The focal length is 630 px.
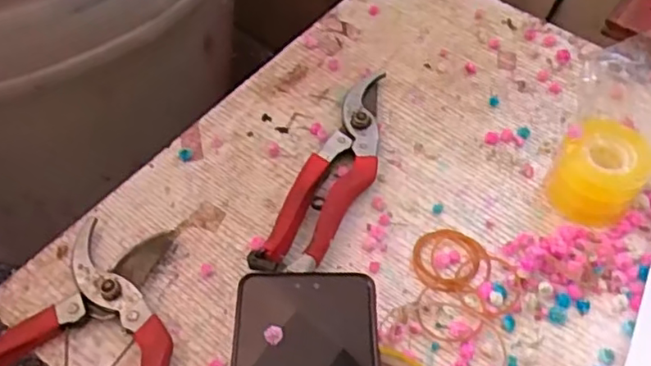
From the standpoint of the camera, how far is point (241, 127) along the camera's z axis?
49.3cm

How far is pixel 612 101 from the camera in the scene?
1.697 feet

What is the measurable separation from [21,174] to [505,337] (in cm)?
64.6

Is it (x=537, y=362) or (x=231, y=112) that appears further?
(x=231, y=112)

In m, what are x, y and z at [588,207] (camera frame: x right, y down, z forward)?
(0.181, 0.017, 0.432)

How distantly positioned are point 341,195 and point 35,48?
0.381 metres

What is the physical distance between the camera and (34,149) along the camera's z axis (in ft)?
2.458

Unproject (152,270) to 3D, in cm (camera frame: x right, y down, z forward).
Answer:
(-11.4, 5.8, 41.3)

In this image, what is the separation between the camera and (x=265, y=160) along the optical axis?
1.554 feet

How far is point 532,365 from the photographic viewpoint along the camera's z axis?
38.3cm

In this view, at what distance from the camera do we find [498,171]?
1.541ft

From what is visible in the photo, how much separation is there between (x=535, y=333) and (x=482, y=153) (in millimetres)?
146

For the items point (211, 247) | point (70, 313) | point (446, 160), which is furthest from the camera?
point (446, 160)

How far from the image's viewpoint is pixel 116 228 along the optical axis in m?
0.438

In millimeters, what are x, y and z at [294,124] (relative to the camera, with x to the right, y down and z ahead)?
(-24, -46, 495)

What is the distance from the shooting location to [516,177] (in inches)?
18.38

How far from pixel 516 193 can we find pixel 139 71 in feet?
1.497

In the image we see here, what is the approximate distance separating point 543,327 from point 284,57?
303 millimetres

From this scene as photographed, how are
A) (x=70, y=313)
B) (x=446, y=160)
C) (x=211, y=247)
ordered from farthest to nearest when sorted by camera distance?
(x=446, y=160)
(x=211, y=247)
(x=70, y=313)

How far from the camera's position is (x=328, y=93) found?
51.6 centimetres

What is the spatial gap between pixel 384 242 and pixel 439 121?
12.5cm

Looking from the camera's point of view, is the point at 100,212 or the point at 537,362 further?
the point at 100,212
